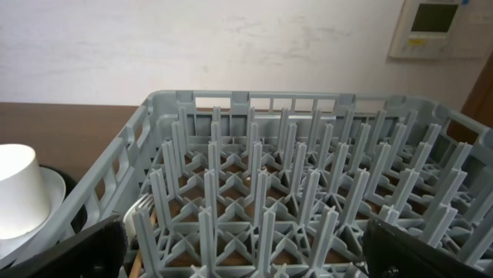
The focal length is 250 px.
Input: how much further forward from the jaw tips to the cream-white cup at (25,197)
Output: Approximately 12.7 centimetres.
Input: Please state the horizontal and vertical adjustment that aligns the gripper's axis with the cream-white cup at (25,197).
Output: Left by 22.0 centimetres, then down by 8.5 centimetres.
